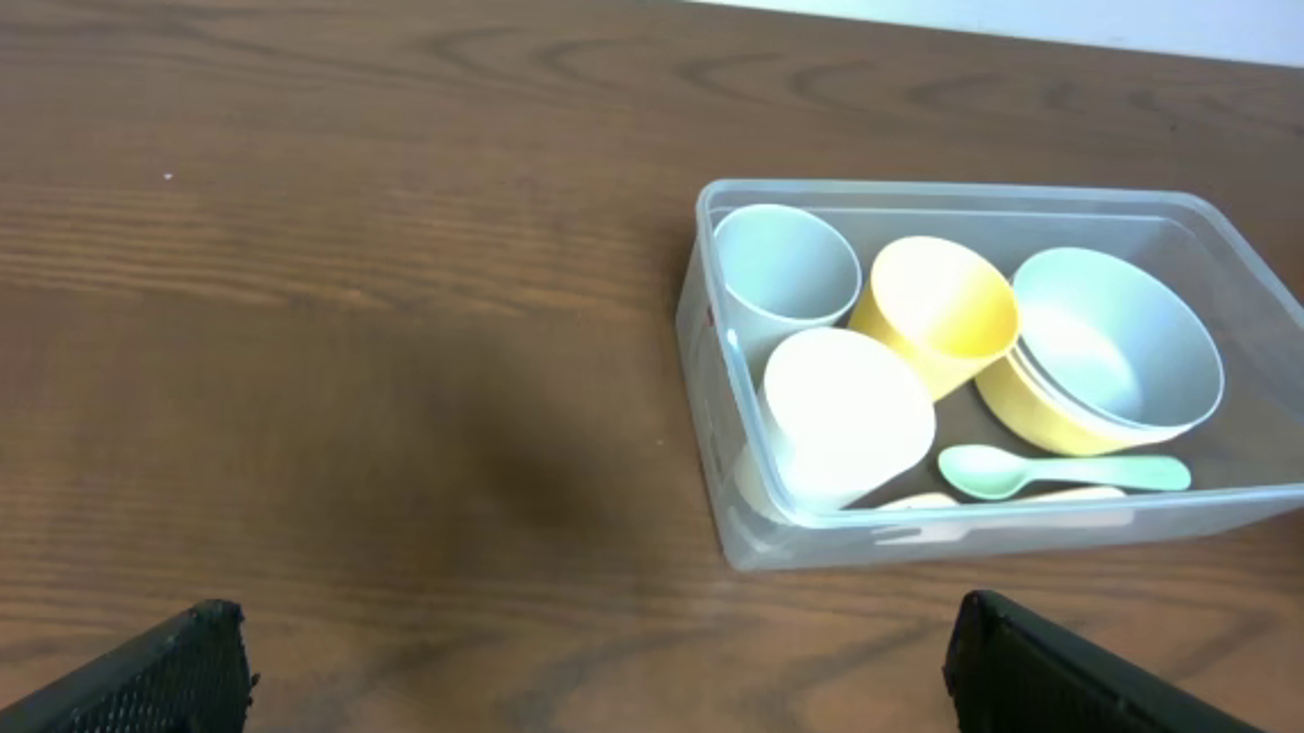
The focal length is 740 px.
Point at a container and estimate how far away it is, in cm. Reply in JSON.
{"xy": [1164, 232], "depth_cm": 42.6}
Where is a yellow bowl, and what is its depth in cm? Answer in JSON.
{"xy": [1055, 425], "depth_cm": 39.0}
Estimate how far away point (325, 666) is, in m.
0.319
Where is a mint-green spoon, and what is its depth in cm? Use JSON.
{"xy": [983, 470], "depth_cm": 40.1}
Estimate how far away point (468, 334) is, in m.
0.421
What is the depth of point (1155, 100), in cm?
65.5
